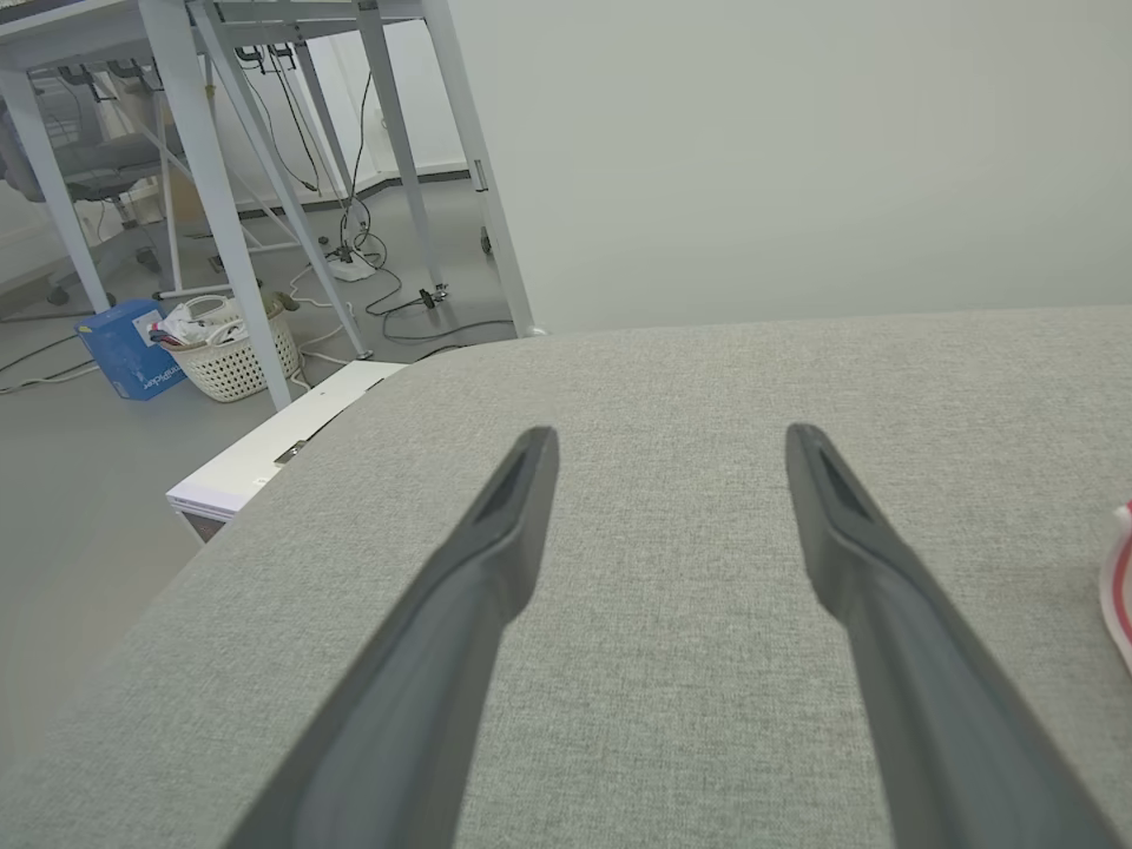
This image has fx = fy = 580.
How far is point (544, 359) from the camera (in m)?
0.438
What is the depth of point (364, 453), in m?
0.368
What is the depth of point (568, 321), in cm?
74.8
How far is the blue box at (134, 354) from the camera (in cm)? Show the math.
True size ≈ 21.9 cm
Edges: (113, 307), (153, 395)
Apparent size = √((153 - 113)² + (395 - 307)²) = 97 px
Distance from the camera = focal length × true size / apparent size = 580 × 21.9 / 97 = 130.9 cm
